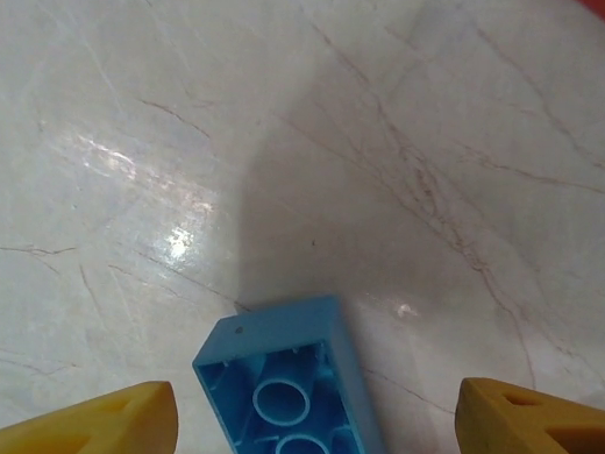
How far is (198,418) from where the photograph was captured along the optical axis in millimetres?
137

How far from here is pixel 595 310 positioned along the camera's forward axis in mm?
108

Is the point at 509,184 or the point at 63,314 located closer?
the point at 509,184

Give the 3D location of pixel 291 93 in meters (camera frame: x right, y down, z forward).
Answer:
(-0.002, -0.030, 0.102)

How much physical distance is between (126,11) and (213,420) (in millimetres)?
112

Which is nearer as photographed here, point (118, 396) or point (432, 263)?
point (118, 396)

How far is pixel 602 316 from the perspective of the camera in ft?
0.35

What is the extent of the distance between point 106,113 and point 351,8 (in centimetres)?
6.2

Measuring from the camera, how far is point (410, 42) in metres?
0.10

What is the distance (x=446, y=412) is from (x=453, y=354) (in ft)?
0.06

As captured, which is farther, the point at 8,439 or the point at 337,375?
the point at 337,375

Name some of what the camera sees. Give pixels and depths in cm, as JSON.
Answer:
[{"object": "upturned blue brick", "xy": [284, 399], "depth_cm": 10.8}]

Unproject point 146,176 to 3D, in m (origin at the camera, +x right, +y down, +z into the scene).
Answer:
(-0.039, -0.012, 0.113)

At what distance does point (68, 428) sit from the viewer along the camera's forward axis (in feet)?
0.23

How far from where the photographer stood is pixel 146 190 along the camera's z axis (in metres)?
0.12

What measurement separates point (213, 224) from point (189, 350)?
1.57 inches

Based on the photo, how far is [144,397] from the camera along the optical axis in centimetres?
8.1

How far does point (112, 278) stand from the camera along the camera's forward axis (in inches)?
4.92
